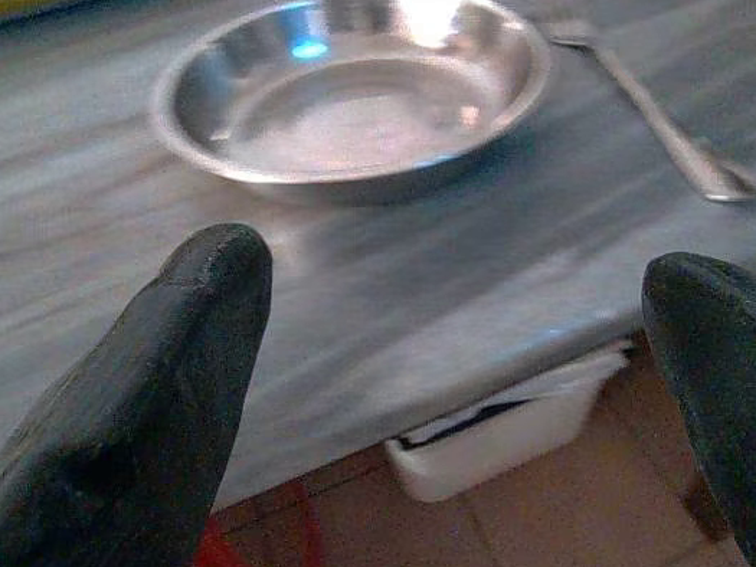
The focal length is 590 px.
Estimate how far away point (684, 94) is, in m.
0.257
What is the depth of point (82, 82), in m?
0.314
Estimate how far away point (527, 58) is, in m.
0.245
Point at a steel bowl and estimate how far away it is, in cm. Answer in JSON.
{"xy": [362, 97], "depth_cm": 27.1}
